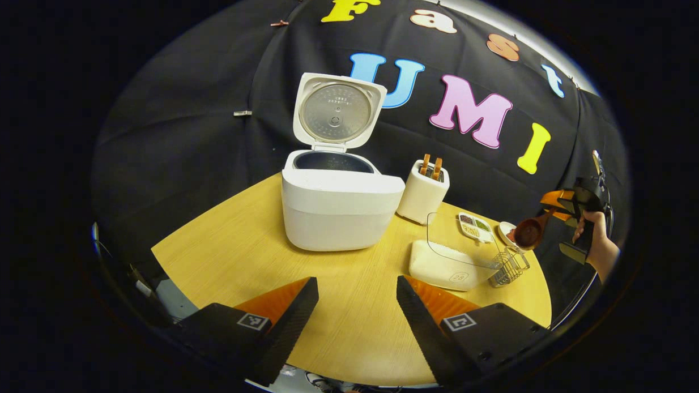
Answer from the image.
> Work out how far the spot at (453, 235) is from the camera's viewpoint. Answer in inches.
19.6 in.
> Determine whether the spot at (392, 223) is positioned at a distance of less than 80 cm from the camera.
Yep.
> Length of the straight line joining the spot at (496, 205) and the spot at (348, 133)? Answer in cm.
78.0 cm.
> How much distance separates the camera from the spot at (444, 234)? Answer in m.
0.498 m.
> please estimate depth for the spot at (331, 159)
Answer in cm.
50.0 cm.
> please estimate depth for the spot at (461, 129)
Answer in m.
0.589 m.
